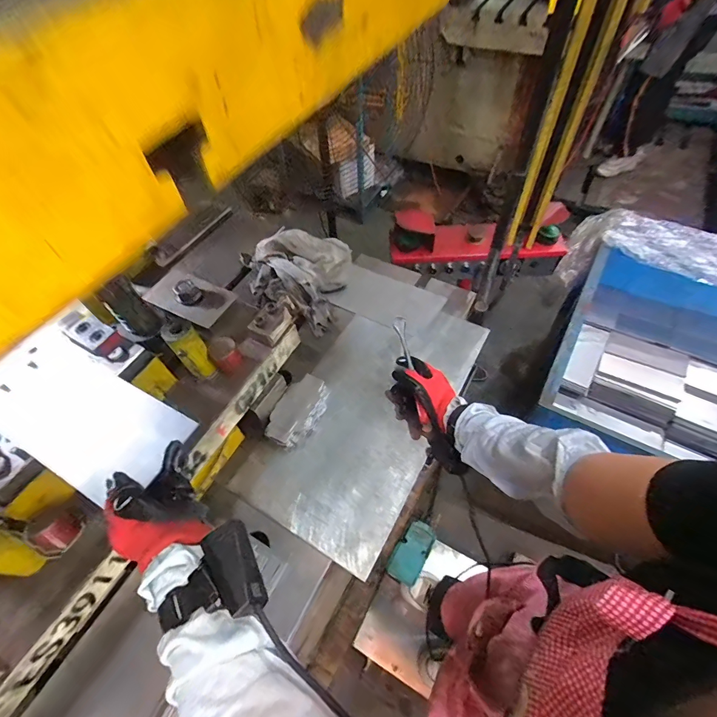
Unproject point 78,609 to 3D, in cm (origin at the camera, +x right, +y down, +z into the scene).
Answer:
(-32.6, 29.3, 44.4)

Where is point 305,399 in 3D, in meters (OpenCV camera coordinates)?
(-0.090, 0.070, 0.649)

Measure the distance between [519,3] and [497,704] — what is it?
290.3 centimetres

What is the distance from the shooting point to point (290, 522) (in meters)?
0.586

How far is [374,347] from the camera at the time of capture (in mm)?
778

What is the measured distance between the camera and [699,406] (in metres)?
1.336

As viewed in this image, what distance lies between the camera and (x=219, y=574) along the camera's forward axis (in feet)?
0.992

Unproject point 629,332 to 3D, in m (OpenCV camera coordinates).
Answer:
(1.080, -0.103, 1.516)

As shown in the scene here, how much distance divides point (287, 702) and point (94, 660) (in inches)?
12.61

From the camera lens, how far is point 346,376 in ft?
2.412

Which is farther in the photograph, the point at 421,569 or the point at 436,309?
the point at 421,569

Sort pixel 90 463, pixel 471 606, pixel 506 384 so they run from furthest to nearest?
pixel 506 384 → pixel 471 606 → pixel 90 463

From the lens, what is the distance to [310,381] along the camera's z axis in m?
0.674

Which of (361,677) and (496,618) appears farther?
(361,677)

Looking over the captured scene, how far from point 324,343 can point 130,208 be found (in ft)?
1.917

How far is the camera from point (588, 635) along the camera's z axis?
0.779 ft

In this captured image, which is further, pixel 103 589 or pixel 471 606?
pixel 471 606

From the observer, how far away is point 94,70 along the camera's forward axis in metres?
0.156

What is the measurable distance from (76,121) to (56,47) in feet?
0.078

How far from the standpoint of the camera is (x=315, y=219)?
204.9cm

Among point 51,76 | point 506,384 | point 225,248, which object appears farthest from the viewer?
point 506,384

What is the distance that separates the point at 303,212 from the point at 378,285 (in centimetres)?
140.5

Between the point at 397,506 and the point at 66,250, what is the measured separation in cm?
53.7
